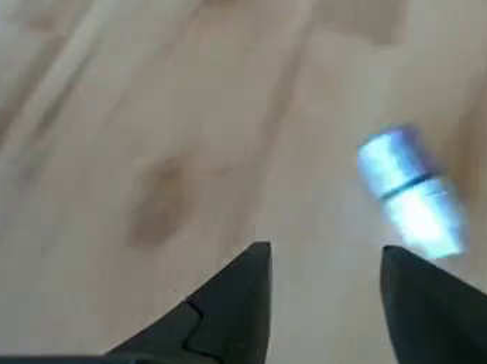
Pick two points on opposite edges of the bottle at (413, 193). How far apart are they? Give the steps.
Physical size ≈ 5.2 cm
Edge pixels: (374, 134), (454, 254)
Size in pixels = sqrt((454 - 374)^2 + (254 - 134)^2) = 144 px
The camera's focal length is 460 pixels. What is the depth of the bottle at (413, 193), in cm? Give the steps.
Depth = focal length * physical size / size in pixels = 460 * 5.2 / 144 = 16.6 cm
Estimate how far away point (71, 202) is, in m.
0.17
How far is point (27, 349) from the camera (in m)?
0.14
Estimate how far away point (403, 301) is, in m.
0.09
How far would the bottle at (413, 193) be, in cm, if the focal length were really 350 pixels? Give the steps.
Depth = focal length * physical size / size in pixels = 350 * 5.2 / 144 = 12.6 cm
